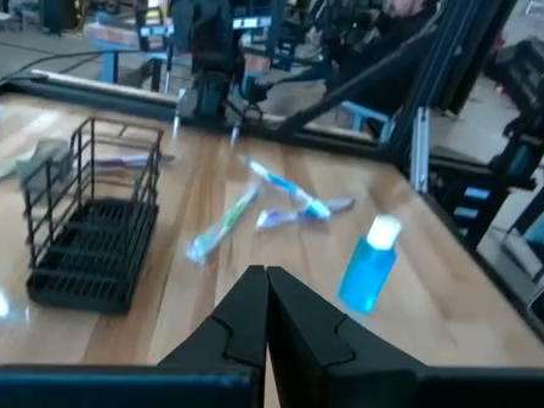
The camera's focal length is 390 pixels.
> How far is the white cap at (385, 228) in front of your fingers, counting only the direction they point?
About 20.3 cm.
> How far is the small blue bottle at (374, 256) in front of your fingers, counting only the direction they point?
About 20.6 cm.
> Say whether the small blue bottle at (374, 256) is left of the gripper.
No
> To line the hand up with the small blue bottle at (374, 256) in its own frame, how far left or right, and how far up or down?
Shift 11.4 cm to the right and 8.6 cm down.
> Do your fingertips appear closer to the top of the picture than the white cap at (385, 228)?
No.
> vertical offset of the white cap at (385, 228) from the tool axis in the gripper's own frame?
The gripper's vertical error to the white cap at (385, 228), expressed in its own frame, is 5.9 cm down.
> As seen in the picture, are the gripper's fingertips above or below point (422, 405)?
The gripper's fingertips appear above point (422, 405) in the picture.
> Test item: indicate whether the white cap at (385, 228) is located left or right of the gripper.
Easy: right.
